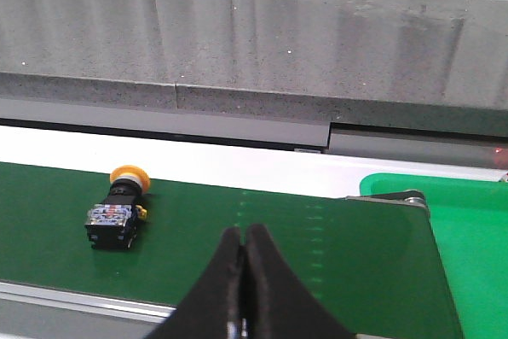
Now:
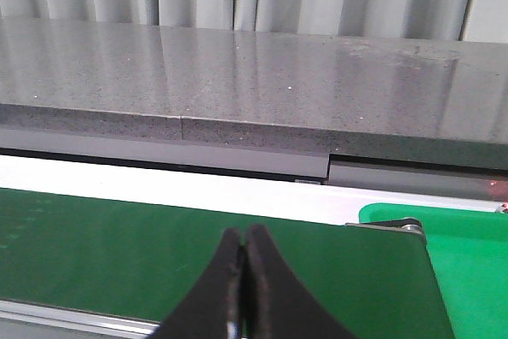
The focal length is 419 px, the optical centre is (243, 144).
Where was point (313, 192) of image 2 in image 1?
[313, 162]
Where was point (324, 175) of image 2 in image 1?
[324, 144]
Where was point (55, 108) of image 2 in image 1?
[44, 76]
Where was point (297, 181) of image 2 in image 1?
[296, 150]
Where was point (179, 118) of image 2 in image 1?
[173, 86]
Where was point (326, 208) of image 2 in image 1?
[326, 178]
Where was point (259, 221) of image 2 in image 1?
[257, 195]
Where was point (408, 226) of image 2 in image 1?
[411, 199]
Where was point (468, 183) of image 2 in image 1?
[473, 150]
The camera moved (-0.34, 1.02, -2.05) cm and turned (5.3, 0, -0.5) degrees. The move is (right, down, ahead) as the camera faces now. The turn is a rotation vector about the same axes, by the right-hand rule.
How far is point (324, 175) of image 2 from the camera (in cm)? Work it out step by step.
Match in image 1: (324, 144)
Lens distortion: small
Corrected for the turn = (324, 144) rotated by (-5.3, 0, 0.5) degrees = (324, 184)
Parallax in y = 184 − 175 = 9 px, too small to triangulate
Estimated depth ≈ 63.0 cm
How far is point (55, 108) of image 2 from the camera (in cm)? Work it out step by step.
Match in image 1: (44, 76)
Lens distortion: small
Corrected for the turn = (44, 76) rotated by (-5.3, 0, 0.5) degrees = (47, 114)
Parallax in x = 47 − 55 = -8 px, too small to triangulate
Estimated depth ≈ 63.3 cm
